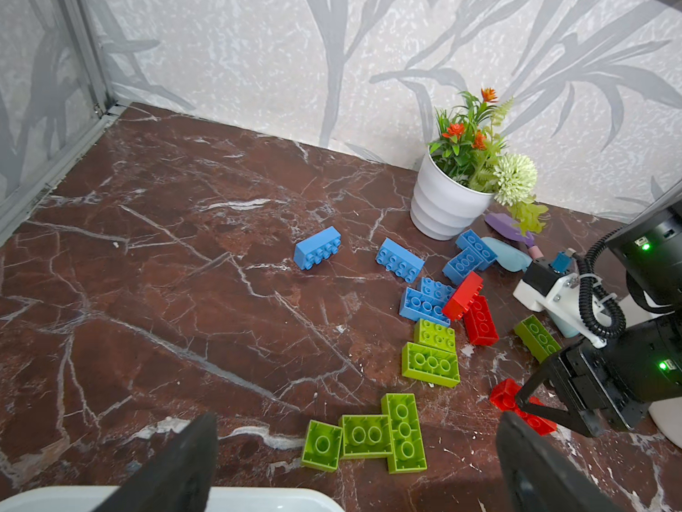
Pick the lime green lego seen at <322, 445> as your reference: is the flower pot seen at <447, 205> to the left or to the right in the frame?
Right
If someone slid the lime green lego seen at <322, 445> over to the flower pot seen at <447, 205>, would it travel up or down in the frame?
Up
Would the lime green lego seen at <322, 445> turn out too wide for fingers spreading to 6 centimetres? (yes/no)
No
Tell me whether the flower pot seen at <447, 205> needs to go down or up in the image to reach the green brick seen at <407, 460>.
Down
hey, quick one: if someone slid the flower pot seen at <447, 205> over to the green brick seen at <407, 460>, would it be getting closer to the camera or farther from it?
Closer
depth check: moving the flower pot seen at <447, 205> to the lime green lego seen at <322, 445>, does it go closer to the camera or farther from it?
Closer
